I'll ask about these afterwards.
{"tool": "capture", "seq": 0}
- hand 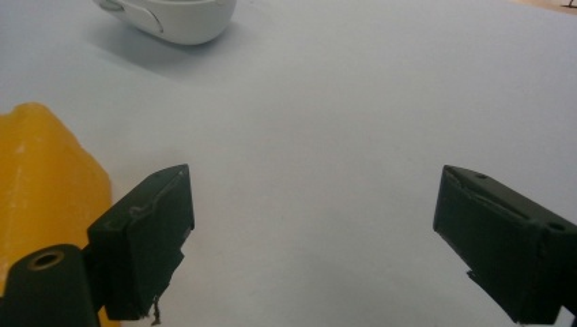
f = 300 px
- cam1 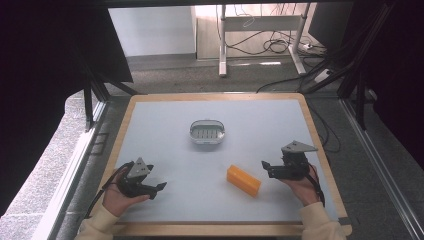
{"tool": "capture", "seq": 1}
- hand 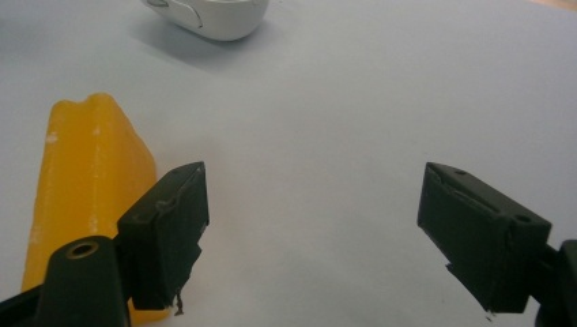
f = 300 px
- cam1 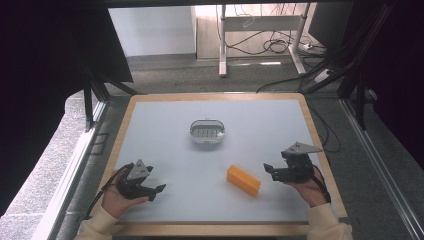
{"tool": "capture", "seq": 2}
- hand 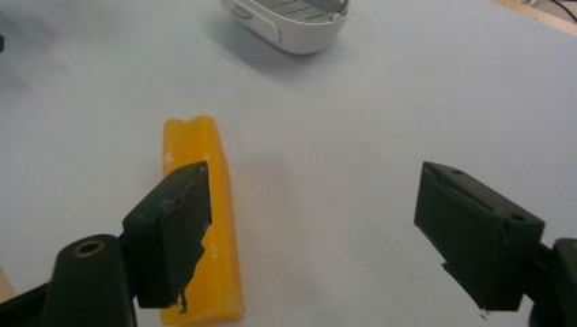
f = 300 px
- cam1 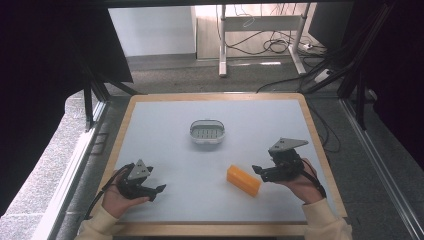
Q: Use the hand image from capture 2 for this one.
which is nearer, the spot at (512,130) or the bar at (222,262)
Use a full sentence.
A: Weighing the spot at (512,130) against the bar at (222,262) for camera distance, the nearer is the bar at (222,262).
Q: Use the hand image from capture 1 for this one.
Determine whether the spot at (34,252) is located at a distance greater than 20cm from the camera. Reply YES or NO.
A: NO
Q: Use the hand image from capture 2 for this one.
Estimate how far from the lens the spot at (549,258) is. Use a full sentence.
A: The range from the camera to the spot at (549,258) is 6.3cm.
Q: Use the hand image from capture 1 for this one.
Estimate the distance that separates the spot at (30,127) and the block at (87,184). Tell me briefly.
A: Straight-line distance, the spot at (30,127) to the block at (87,184): 16.9cm.
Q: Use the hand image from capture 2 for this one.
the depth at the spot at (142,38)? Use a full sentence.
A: The spot at (142,38) lies at roughly 30.2cm from the camera.
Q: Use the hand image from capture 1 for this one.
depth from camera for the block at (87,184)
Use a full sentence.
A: Seen from the camera, the block at (87,184) lies at a depth of 12.4cm.
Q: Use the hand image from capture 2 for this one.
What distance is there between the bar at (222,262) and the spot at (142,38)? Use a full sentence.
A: A string stretched from the bar at (222,262) to the spot at (142,38) would measure 26.6cm.
